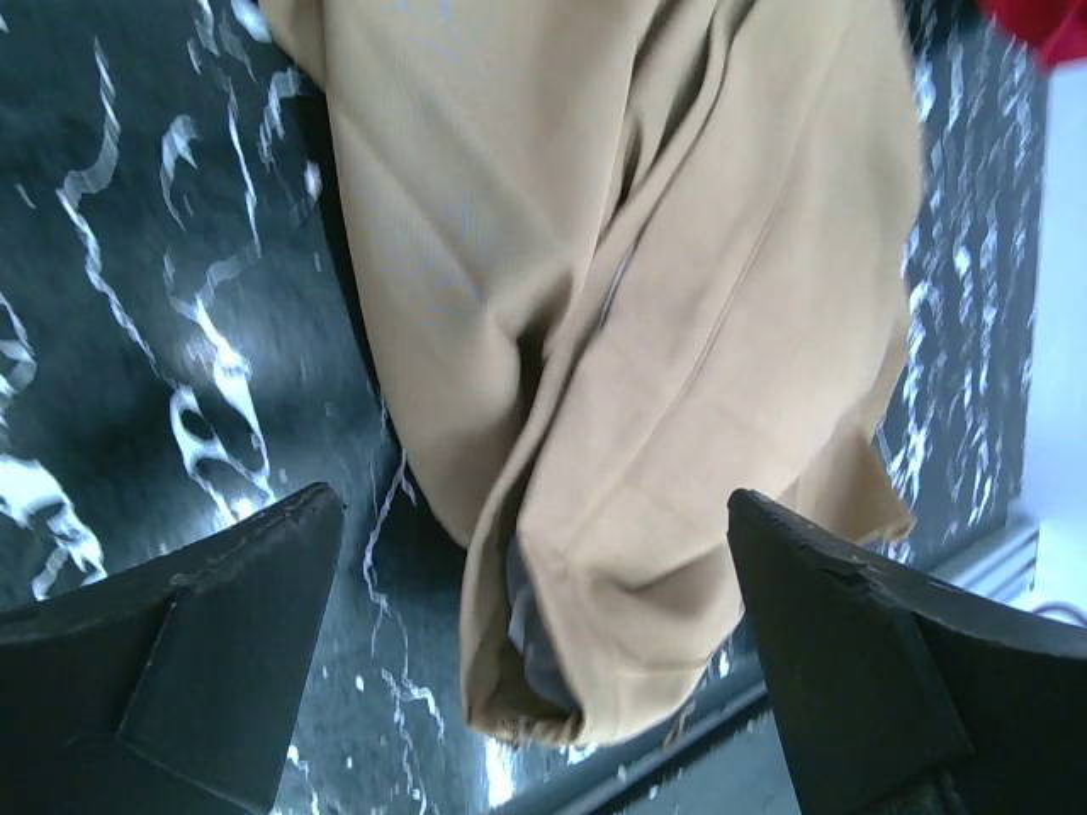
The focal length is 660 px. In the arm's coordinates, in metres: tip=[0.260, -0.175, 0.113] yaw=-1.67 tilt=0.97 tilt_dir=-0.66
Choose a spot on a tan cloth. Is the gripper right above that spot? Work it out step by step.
Tan cloth: at (700, 160)
Spot straight below the gripper: (356, 446)
Gap right in the image ≈ 0.100 m
Gap up in the image ≈ 0.101 m
Image right, in the arm's axes = (cos(yaw), sin(yaw)) = (cos(-1.67), sin(-1.67)) = (-0.099, -0.995)
Image up, in the arm's axes = (-sin(yaw), cos(yaw)) = (0.995, -0.099)
Move = gap right × image right + gap up × image up = 0.100 × (-0.099, -0.995) + 0.101 × (0.995, -0.099) = (0.091, -0.109) m
New position = tip + move = (0.260, -0.175) + (0.091, -0.109) = (0.351, -0.284) m
Length of the move = √(0.091² + (-0.109)²) = 0.142 m
Lined up (within 0.02 m)? 0.142 ≥ 0.02, so no
